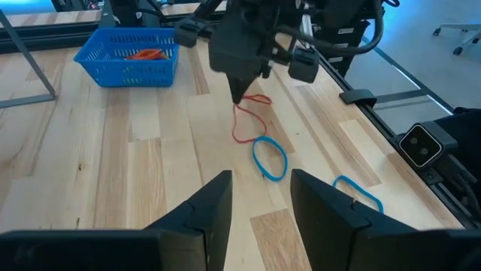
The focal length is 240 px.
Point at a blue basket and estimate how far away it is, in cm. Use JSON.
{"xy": [114, 42], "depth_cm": 45.7}
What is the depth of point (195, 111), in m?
0.384
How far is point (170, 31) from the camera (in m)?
0.456
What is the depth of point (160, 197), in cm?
28.4
